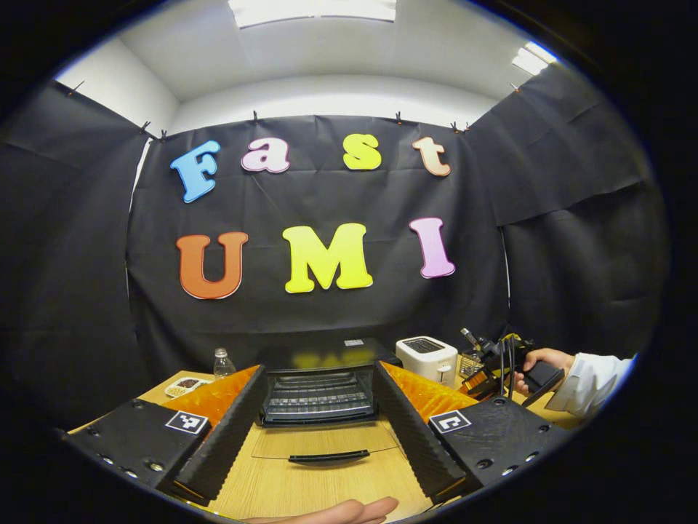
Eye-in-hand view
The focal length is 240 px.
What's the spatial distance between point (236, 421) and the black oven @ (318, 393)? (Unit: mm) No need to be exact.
Approximately 509 mm.
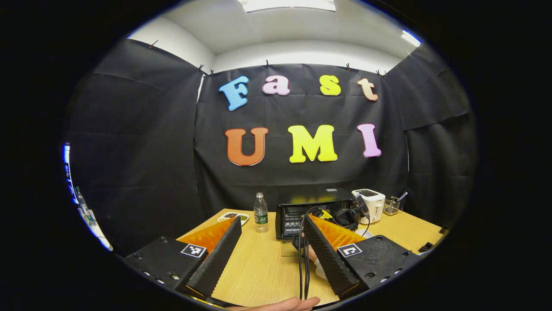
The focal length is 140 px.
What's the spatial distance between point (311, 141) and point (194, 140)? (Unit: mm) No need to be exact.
Approximately 831 mm.
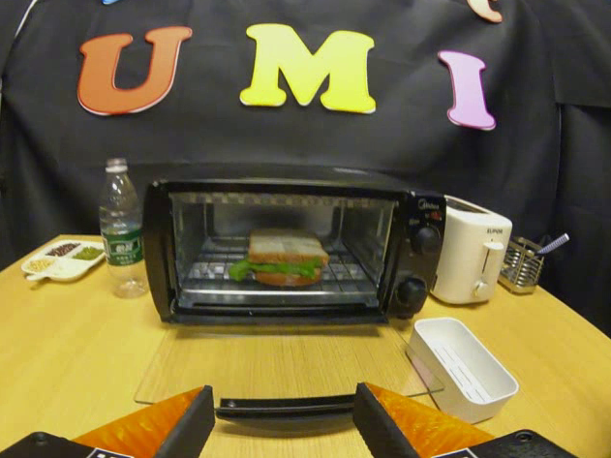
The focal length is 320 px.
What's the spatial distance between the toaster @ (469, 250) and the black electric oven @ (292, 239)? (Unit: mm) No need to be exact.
Approximately 246 mm.
